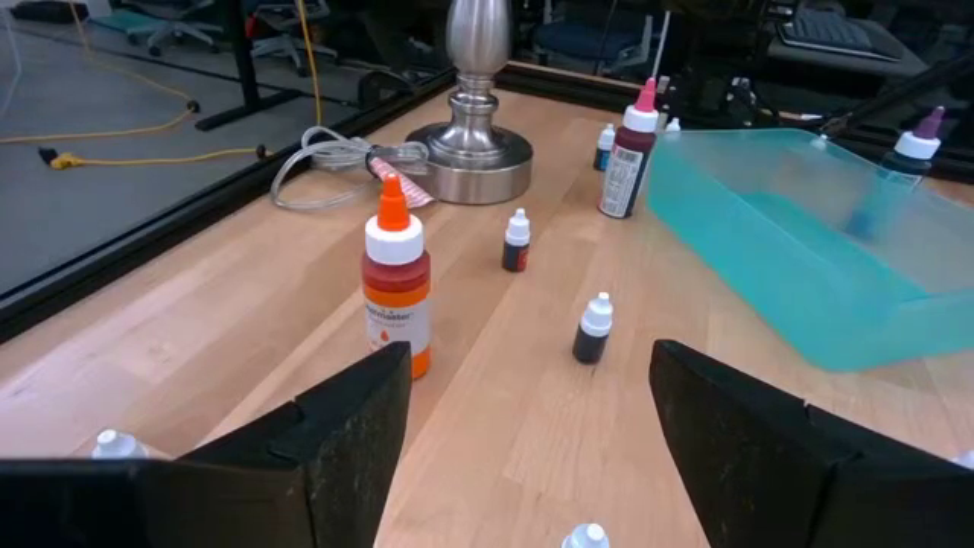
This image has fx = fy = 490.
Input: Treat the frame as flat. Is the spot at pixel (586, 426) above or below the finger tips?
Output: Below.
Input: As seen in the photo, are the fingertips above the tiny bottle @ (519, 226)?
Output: No.
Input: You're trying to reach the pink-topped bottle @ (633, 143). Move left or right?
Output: Right.
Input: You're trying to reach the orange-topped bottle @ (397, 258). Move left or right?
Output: Left.
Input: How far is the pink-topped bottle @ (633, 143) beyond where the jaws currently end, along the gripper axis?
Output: 33.0 centimetres.
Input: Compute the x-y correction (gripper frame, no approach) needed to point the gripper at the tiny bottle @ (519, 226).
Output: Right 0.9 centimetres; down 3.0 centimetres.
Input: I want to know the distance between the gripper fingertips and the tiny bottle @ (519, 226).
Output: 25.5 centimetres.
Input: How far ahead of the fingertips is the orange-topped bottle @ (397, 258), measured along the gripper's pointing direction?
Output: 12.6 centimetres.
